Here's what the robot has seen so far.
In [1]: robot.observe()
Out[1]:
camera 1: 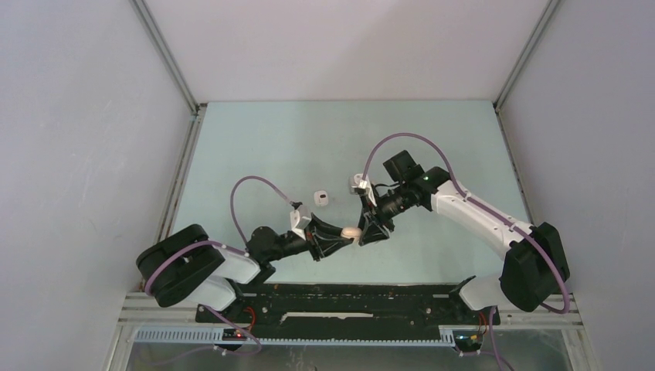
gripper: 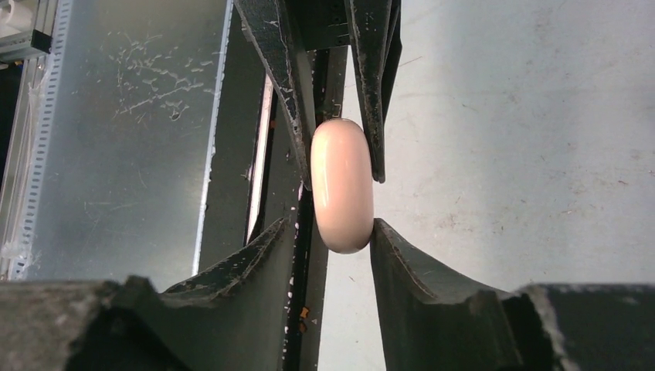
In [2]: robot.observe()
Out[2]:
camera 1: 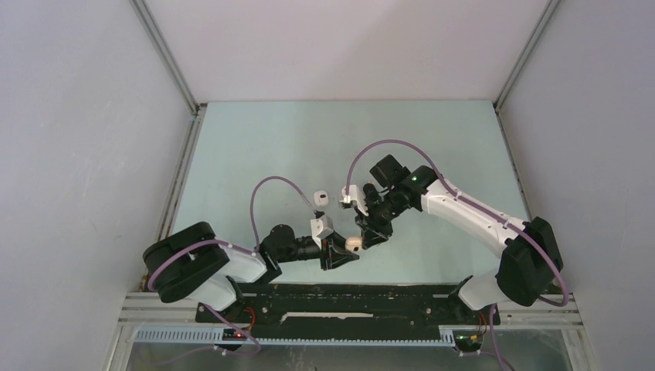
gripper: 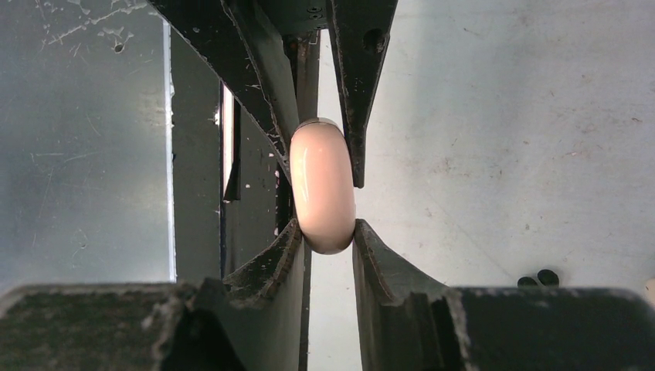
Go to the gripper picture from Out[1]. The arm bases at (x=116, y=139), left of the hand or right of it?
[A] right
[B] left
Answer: [B] left
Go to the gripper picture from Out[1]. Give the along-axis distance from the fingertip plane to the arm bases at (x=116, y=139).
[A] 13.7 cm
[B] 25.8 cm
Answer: [B] 25.8 cm
